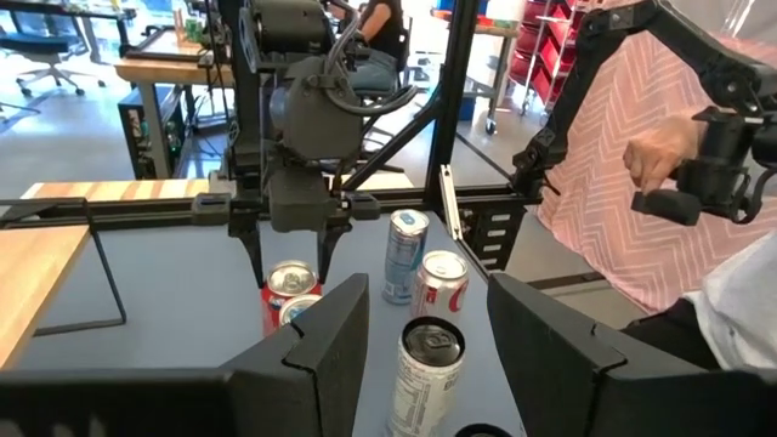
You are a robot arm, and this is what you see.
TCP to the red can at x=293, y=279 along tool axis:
28 centimeters
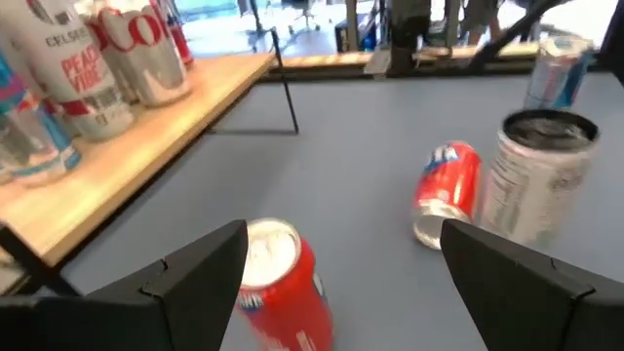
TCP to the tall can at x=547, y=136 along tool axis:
10 centimeters
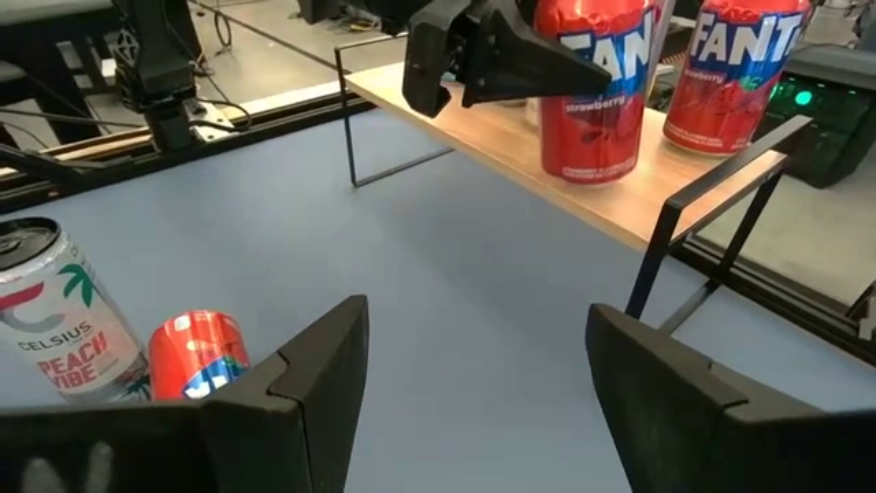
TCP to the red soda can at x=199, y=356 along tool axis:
16 centimeters
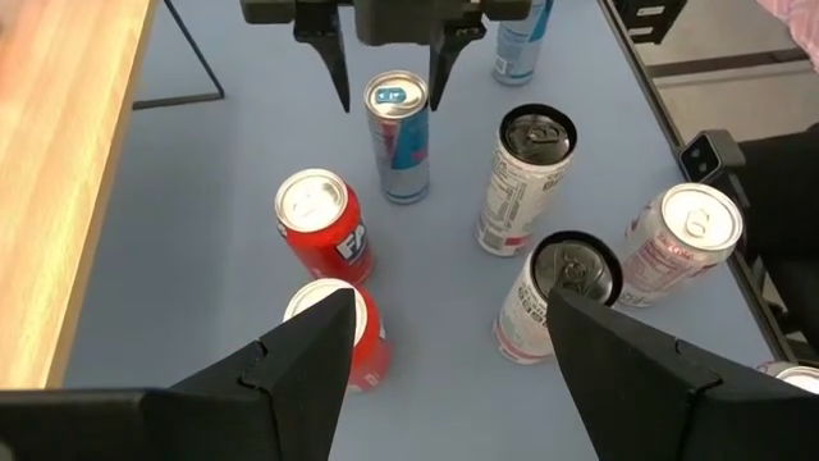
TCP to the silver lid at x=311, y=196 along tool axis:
20 centimeters
